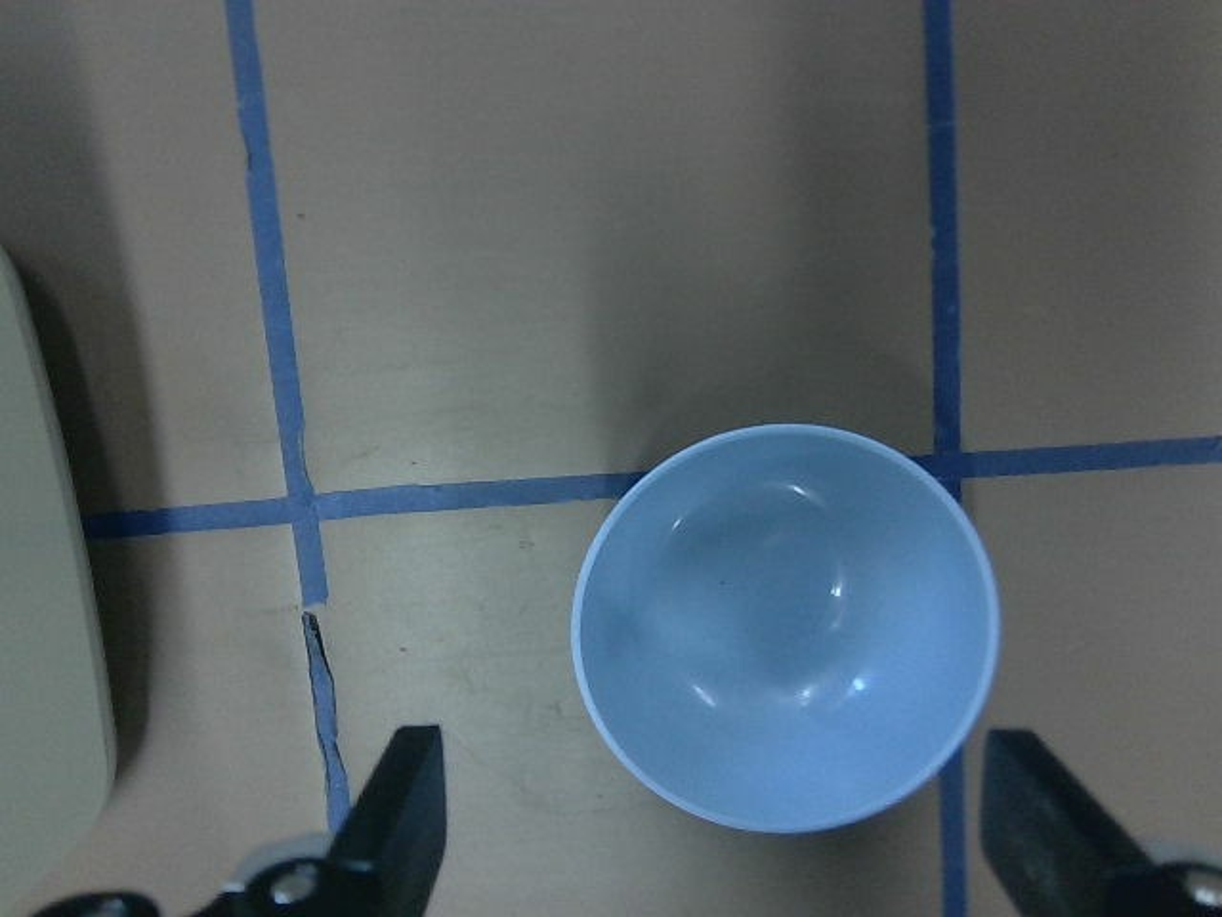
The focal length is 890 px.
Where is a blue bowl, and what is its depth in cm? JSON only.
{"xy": [787, 625], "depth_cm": 32.6}
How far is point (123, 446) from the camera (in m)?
0.33
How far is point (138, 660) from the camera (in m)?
0.34
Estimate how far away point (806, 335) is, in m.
0.32
